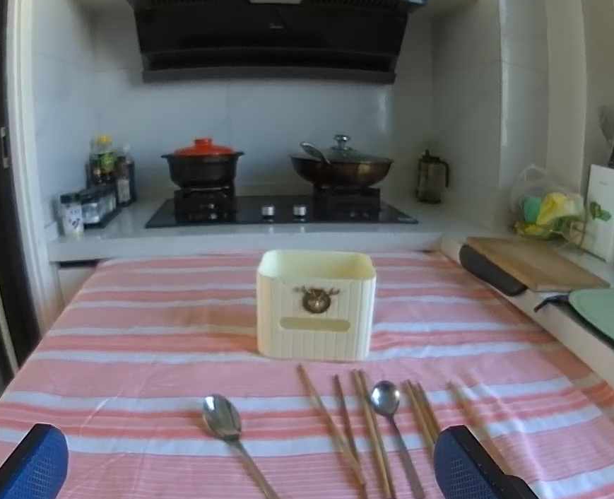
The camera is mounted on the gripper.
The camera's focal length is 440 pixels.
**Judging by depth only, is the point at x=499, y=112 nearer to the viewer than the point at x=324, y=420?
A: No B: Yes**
A

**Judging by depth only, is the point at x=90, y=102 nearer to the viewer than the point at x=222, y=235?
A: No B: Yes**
A

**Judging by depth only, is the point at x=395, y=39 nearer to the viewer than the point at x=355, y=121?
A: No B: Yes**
B

